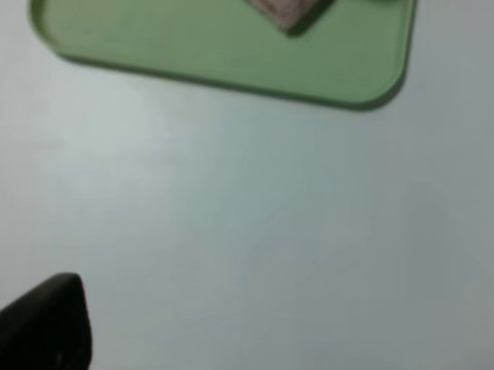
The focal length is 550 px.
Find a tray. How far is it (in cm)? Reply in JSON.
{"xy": [164, 34], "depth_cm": 39.5}
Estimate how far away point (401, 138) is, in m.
0.389
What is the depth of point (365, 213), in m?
0.382
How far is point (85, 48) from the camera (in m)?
0.394
